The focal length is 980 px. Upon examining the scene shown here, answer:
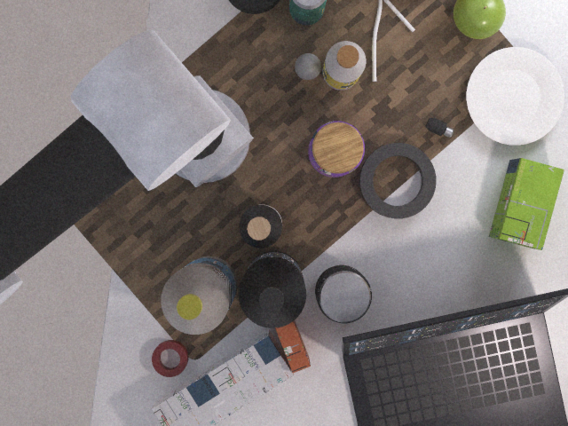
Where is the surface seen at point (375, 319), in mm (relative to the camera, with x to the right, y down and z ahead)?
(140, 164, 1503)

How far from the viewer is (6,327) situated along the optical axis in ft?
7.514

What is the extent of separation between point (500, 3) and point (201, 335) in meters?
0.664

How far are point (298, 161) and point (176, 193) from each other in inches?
7.60

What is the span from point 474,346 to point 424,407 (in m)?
0.120

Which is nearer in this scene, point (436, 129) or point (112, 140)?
point (112, 140)

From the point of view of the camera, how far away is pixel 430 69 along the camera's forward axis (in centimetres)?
149.6

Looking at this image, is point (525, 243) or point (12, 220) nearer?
point (12, 220)

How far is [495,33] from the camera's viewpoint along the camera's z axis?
149.6 cm

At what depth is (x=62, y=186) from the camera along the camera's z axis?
38.78 inches

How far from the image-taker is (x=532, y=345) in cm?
149.1

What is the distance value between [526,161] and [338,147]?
0.278 metres

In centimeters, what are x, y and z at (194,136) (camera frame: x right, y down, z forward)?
(-8.3, -7.2, 91.6)

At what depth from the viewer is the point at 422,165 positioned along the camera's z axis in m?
1.475

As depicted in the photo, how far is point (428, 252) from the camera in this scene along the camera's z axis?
4.925ft

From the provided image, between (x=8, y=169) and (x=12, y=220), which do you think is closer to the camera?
(x=12, y=220)

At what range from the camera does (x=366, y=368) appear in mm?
1491

